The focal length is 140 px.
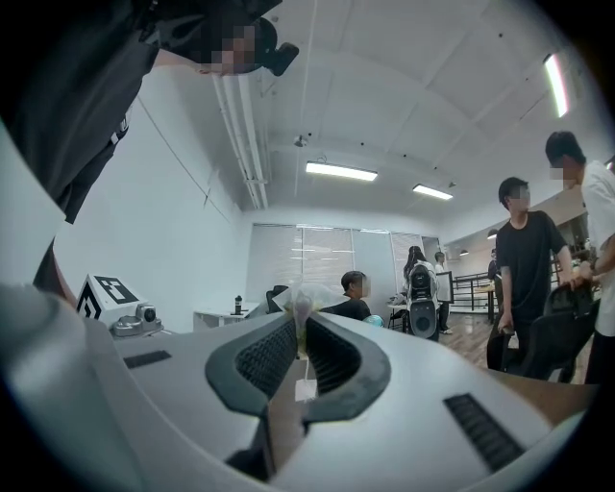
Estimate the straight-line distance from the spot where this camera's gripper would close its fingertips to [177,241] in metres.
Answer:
1.681

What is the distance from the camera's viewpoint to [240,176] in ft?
9.373

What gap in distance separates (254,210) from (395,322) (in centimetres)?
406.1

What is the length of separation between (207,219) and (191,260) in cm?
61.5

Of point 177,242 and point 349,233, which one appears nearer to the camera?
point 177,242

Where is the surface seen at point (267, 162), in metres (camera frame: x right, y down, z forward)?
(-0.728, -1.566, 2.606)

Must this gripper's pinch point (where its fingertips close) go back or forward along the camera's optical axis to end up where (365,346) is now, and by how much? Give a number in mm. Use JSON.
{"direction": "back", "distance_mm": 49}

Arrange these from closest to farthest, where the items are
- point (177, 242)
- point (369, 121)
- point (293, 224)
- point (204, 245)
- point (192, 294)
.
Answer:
point (177, 242) → point (192, 294) → point (204, 245) → point (369, 121) → point (293, 224)

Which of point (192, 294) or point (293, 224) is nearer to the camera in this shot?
point (192, 294)

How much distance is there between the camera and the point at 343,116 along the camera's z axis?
2049 mm

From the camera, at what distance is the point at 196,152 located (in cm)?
130.8

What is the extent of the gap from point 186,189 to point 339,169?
6.983ft

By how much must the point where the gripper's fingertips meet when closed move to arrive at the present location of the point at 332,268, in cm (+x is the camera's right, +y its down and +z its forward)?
(58.6, 50.1, 293.1)

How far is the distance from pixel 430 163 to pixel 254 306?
16.365 feet

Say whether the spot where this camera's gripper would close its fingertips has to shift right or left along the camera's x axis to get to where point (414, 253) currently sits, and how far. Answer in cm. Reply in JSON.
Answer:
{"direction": "right", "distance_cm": 144.3}

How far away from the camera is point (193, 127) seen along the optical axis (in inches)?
44.57

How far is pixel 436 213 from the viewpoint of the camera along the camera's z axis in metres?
3.870

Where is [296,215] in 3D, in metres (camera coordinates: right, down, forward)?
(-0.190, -0.613, 3.276)

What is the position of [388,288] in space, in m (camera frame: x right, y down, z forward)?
(1.921, 1.059, 2.985)

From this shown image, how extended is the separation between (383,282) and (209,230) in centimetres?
352.1

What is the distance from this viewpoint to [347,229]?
3.314m

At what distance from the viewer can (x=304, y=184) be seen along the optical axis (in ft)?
11.455

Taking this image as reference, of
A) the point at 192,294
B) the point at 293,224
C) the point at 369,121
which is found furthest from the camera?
the point at 293,224

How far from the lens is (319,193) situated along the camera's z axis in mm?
3479

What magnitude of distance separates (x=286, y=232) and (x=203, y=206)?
1.805 metres

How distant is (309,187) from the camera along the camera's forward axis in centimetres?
349.1

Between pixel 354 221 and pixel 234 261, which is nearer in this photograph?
pixel 234 261
